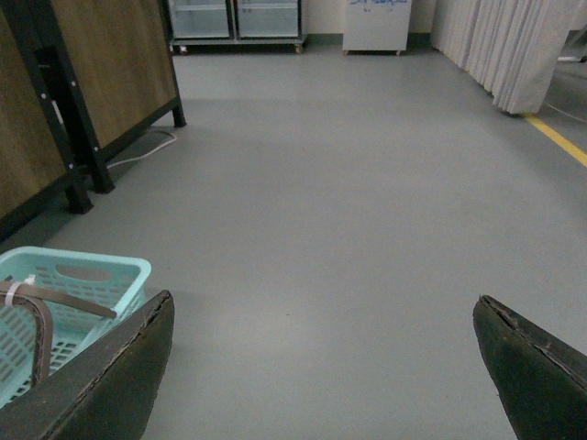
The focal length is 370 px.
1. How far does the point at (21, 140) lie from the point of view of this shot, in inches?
It's roughly 35.0 in from the lens.
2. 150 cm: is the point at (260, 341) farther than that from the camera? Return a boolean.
False
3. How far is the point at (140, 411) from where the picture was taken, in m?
I'd say 0.082 m.
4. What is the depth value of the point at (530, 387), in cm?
7.9 cm from the camera.
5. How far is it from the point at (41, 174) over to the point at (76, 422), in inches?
roughly 43.2 in
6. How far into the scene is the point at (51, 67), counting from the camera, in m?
Roughly 1.005 m.
